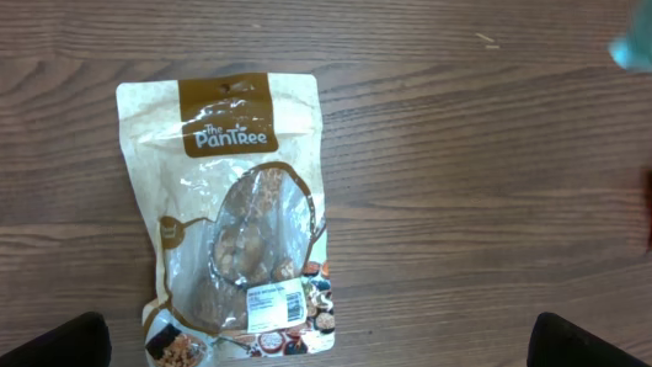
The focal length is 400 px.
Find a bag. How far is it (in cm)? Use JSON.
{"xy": [222, 133], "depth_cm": 29.6}
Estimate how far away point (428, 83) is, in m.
0.36
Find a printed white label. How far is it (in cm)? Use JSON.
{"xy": [277, 299], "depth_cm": 31.3}
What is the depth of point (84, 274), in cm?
30.8
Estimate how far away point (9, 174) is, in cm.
29.4
